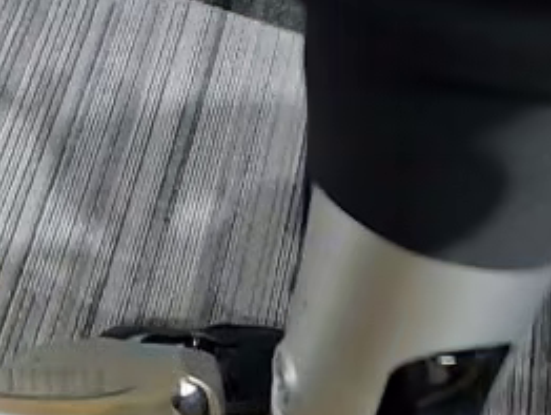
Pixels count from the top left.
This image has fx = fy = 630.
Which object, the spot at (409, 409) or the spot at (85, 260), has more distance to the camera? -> The spot at (85, 260).
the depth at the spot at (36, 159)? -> ~21.3 inches.
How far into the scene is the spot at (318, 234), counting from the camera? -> ~3.6 inches.
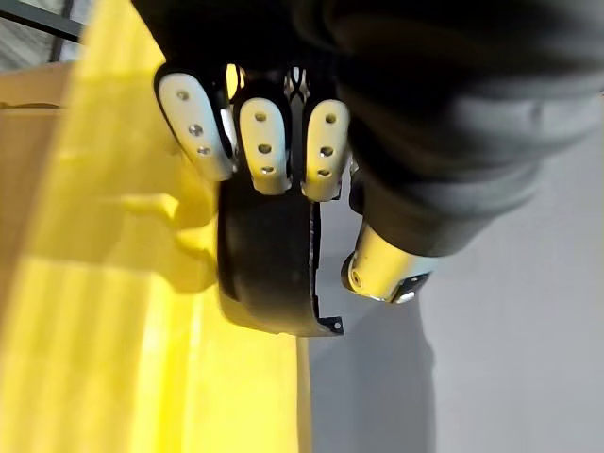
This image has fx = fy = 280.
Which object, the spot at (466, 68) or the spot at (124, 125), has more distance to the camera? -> The spot at (124, 125).
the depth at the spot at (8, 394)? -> ~3.8 inches.
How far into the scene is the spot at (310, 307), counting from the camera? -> ~5.2 inches.
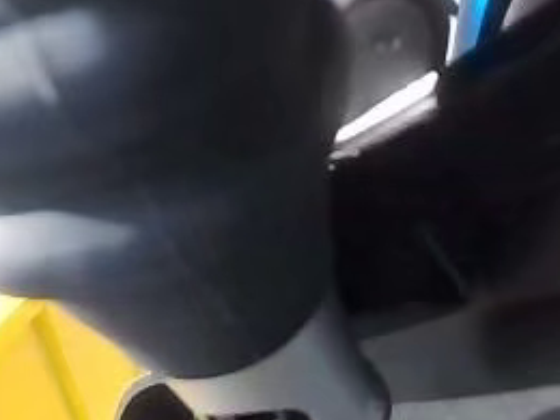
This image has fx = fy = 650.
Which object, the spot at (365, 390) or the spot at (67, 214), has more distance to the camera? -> The spot at (365, 390).
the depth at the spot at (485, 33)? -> ~3.9 inches.
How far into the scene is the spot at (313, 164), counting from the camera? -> ~2.8 inches.
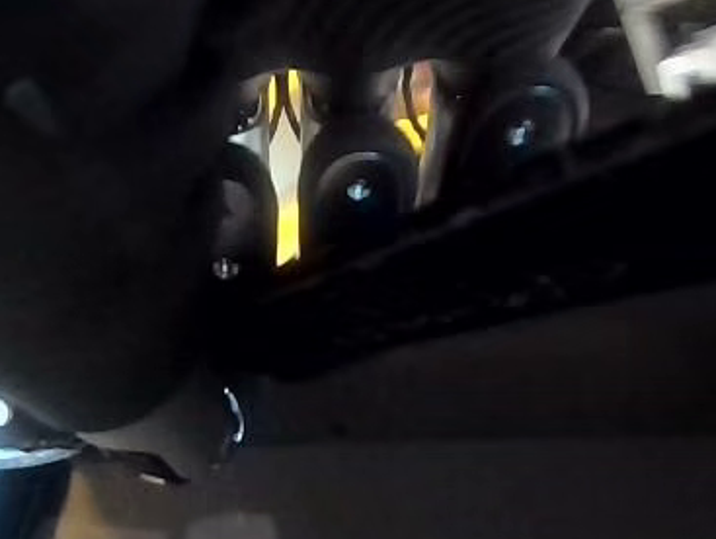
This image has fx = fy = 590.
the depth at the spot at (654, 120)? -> ~2.9 inches.
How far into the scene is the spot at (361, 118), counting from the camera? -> ~3.3 inches.
